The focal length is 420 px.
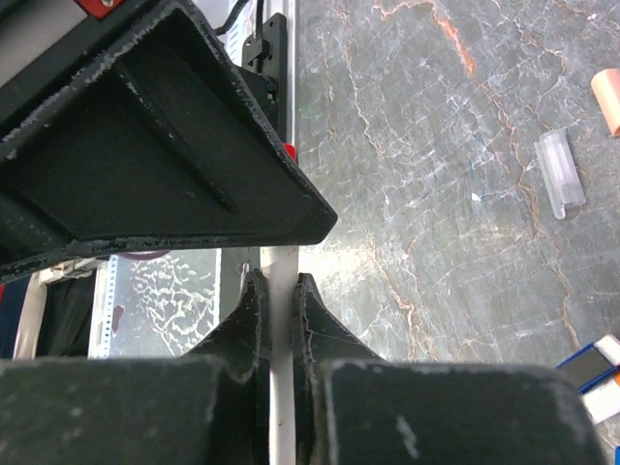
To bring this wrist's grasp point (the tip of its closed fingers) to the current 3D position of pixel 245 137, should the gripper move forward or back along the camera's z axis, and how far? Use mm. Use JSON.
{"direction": "back", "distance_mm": 34}

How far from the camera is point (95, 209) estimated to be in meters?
0.091

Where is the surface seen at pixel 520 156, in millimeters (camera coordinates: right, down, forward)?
(117, -42, 238)

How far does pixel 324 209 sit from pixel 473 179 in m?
0.154

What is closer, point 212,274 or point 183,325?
point 212,274

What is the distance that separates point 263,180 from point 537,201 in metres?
0.172

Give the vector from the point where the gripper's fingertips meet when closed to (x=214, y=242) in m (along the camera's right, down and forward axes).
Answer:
(-0.017, -0.015, -0.037)

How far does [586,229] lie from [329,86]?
23.3 cm

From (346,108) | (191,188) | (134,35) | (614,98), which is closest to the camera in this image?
(134,35)

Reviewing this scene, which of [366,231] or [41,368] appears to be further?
[366,231]

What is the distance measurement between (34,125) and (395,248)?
24.3 centimetres

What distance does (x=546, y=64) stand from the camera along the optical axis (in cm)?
23.5

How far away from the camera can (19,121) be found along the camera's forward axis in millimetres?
76

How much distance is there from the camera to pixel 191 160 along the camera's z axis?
0.335ft

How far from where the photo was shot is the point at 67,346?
0.931 metres

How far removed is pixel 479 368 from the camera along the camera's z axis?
0.035 meters

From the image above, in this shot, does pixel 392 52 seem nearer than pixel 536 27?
No

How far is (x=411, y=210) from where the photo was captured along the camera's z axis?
286 mm

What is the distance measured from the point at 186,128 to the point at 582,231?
198mm

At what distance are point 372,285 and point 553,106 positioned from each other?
0.154 m

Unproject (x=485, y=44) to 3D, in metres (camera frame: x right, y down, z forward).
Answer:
(0.109, -0.117, 0.264)

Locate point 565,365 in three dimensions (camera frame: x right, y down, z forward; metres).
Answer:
(0.117, 0.061, 0.197)

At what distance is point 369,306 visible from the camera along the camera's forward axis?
0.985 ft

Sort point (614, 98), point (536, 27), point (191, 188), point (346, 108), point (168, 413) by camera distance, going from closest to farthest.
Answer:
point (168, 413) → point (191, 188) → point (614, 98) → point (536, 27) → point (346, 108)

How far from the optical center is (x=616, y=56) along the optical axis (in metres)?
0.212

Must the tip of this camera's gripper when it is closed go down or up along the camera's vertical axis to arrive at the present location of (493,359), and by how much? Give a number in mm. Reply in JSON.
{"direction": "down", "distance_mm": 52}

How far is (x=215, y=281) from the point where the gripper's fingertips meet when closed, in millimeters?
321
